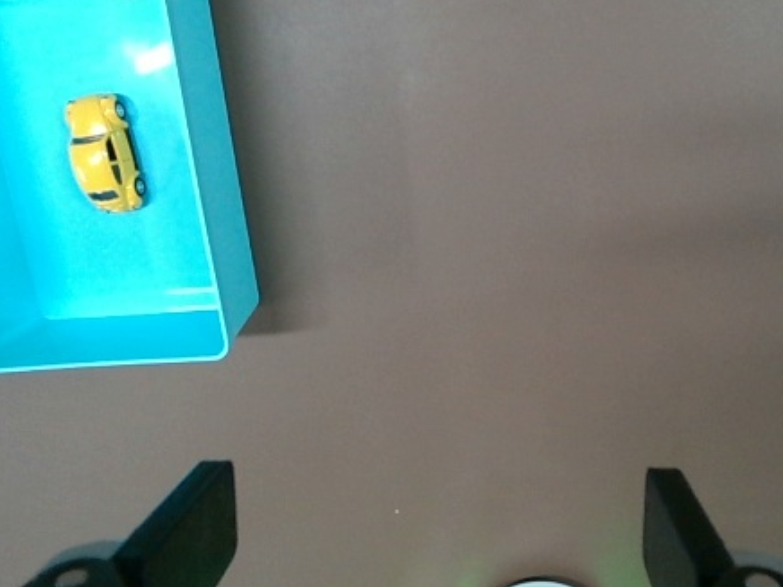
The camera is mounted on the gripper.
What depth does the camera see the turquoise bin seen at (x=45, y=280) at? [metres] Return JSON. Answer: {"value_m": 0.669}
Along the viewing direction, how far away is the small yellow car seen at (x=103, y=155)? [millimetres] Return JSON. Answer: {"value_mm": 594}
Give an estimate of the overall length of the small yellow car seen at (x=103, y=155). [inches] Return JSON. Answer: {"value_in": 4.0}
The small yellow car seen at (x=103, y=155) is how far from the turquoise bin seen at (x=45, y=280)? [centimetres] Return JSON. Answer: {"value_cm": 16.6}
